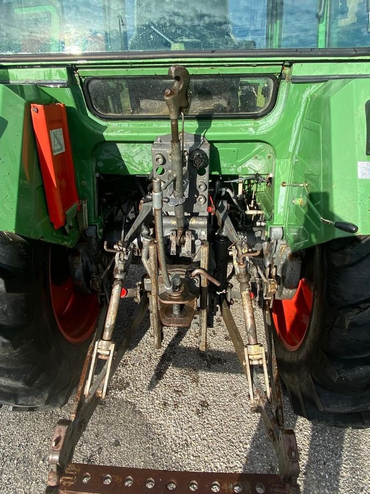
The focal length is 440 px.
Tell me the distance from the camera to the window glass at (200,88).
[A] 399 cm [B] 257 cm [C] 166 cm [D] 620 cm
C
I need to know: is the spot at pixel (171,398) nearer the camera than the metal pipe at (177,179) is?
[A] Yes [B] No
B
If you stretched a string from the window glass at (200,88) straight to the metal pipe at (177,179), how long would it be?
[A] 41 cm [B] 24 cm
A
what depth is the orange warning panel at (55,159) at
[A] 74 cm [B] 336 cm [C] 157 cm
C
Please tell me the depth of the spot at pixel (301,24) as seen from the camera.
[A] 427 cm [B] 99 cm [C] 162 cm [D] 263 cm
C
